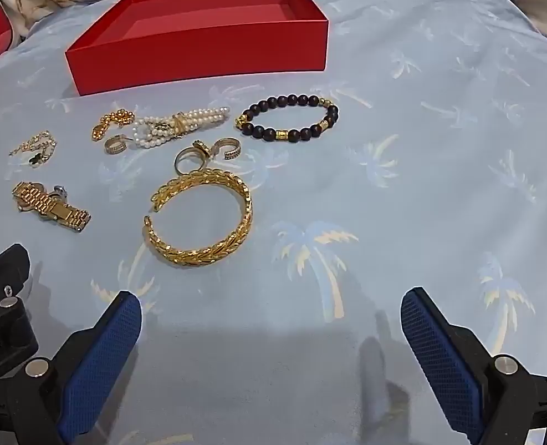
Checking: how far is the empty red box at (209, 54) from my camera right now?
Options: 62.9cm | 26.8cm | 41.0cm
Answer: 26.8cm
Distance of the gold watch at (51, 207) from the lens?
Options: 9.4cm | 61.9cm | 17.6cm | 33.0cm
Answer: 17.6cm
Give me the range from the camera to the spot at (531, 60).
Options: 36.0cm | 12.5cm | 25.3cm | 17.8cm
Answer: 36.0cm
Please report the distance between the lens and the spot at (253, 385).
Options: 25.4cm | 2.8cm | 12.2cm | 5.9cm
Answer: 12.2cm
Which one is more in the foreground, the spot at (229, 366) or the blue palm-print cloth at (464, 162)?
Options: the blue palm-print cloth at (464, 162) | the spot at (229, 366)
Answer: the spot at (229, 366)
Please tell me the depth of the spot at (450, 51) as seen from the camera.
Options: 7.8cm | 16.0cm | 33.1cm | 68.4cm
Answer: 33.1cm
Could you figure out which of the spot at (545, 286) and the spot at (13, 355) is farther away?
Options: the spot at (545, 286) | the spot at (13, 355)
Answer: the spot at (545, 286)
